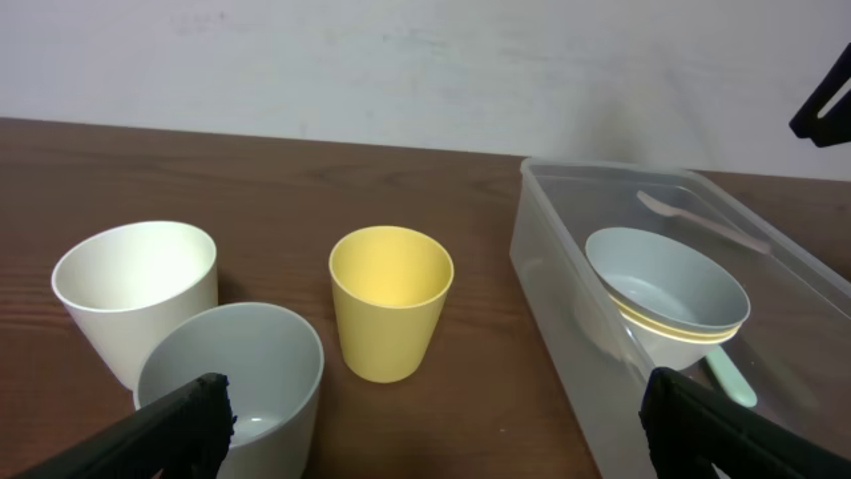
To be in line with the container at (545,253), the fingertips should slide 3.4 inches right.
Depth-wise, along the approach, the container at (545,253) lies in front of the fingers by 8.4 inches.
